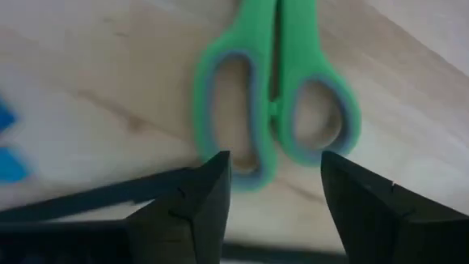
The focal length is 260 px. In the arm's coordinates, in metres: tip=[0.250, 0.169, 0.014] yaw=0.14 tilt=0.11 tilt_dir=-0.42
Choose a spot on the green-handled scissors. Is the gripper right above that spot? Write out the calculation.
Green-handled scissors: pixel (271, 94)
Going straight down, the gripper lands at: (278, 149)
Offset right in the picture ≈ -0.004 m
Offset up in the picture ≈ 0.025 m
Picture right, in the arm's axes = (cos(yaw), sin(yaw)) = (cos(0.14), sin(0.14)) = (0.990, 0.140)
Picture up, in the arm's axes = (-sin(yaw), cos(yaw)) = (-0.140, 0.990)
Move = offset right × picture right + offset up × picture up = -0.004 × (0.990, 0.140) + 0.025 × (-0.140, 0.990) = (-0.007, 0.024) m
Target = tip + move = (0.250, 0.169) + (-0.007, 0.024) = (0.243, 0.193) m
Distance to move = √((-0.007)² + 0.024²) = 0.025 m
Lined up (within 0.02 m)? 0.025 ≥ 0.02, so no
